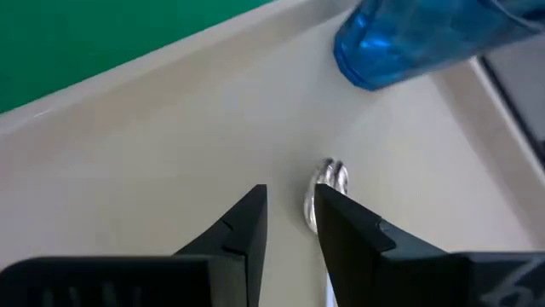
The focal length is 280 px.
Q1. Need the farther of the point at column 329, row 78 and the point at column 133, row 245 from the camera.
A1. the point at column 329, row 78

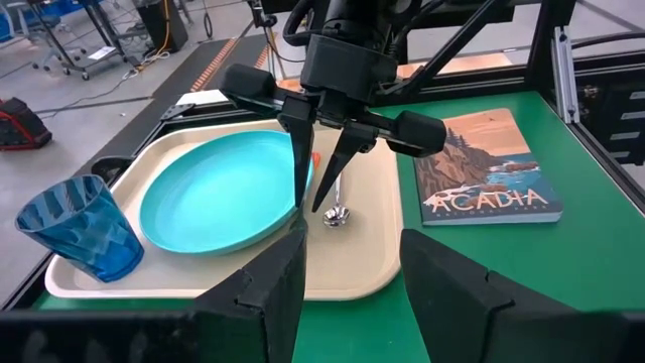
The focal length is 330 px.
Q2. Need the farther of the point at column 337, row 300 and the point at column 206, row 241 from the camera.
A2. the point at column 206, row 241

